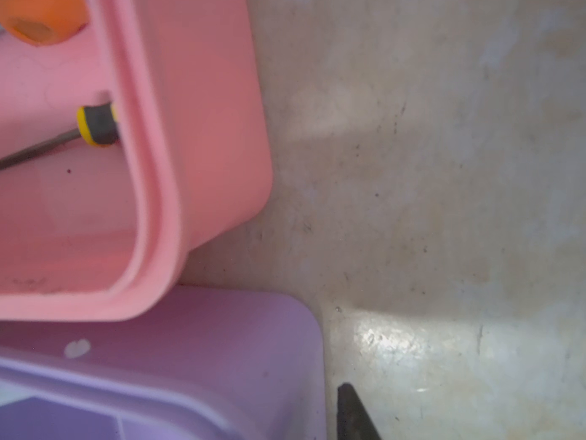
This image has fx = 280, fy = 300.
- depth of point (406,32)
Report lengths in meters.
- 0.093 m
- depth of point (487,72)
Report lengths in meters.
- 0.088 m
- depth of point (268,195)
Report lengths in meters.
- 0.117 m
